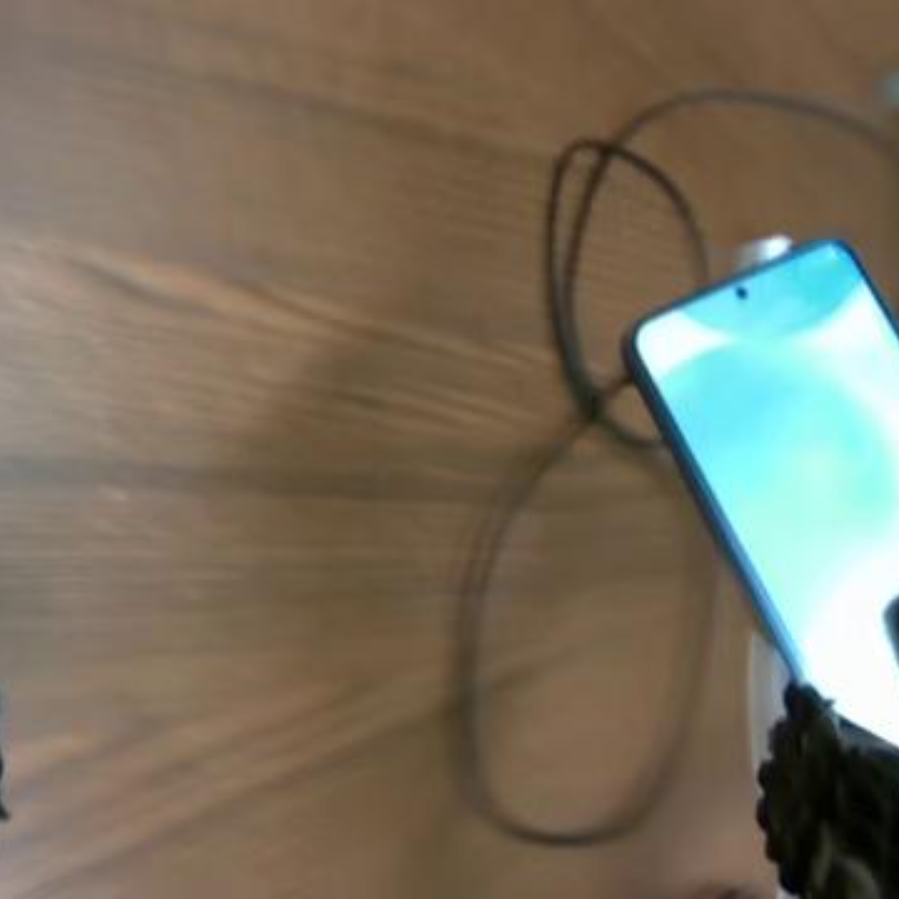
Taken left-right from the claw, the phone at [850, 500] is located 12cm to the right.
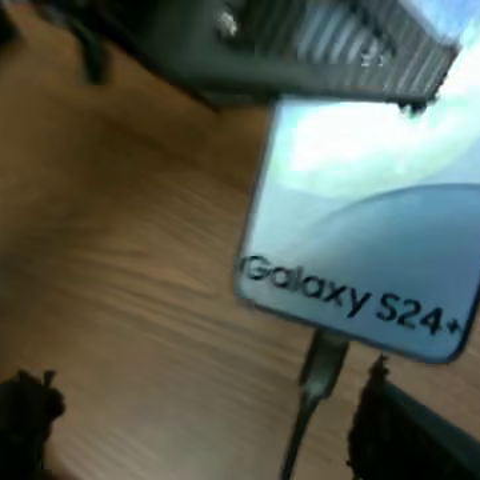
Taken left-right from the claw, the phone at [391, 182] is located 6cm to the right.
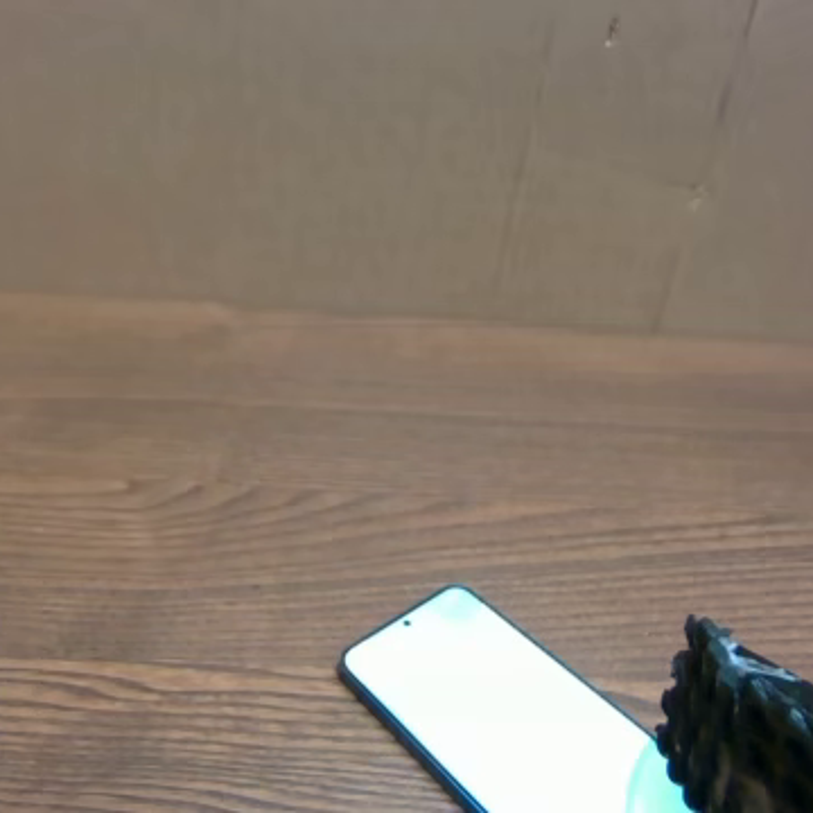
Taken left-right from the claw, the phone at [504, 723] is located 7cm to the right.
